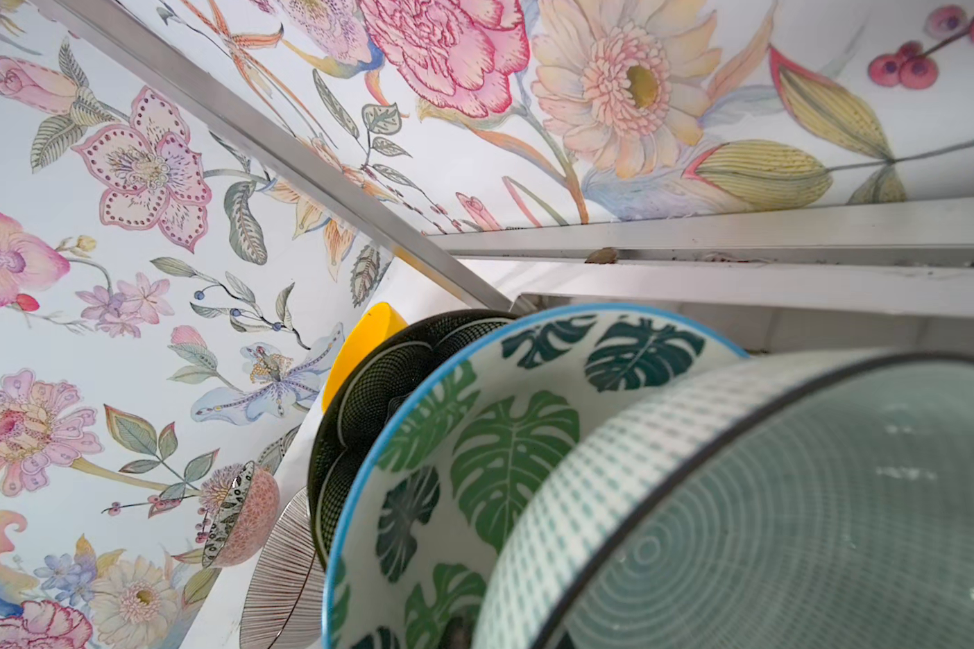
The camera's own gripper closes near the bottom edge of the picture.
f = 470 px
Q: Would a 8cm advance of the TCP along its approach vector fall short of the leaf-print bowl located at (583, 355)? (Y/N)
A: N
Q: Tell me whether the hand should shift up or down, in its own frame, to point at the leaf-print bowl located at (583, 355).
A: up
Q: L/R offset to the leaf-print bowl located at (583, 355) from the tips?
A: 22mm to the right
